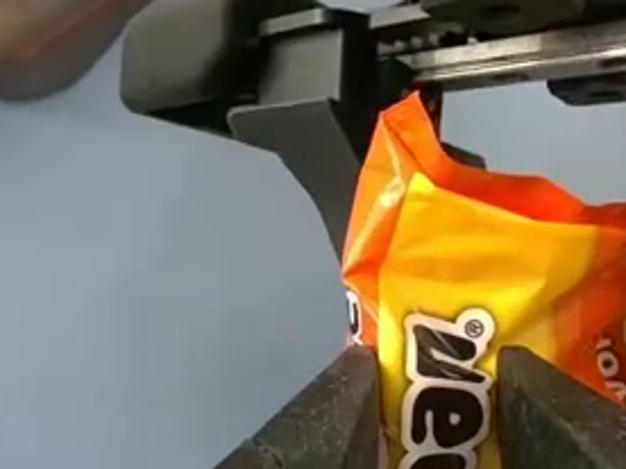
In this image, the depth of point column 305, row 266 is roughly 24.7 centimeters.
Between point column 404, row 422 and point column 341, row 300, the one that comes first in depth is point column 404, row 422.
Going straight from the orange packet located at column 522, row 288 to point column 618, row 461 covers 3.9 centimeters.
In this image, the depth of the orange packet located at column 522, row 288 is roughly 10.4 centimeters.
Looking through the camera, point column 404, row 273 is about 10.3 centimeters away.
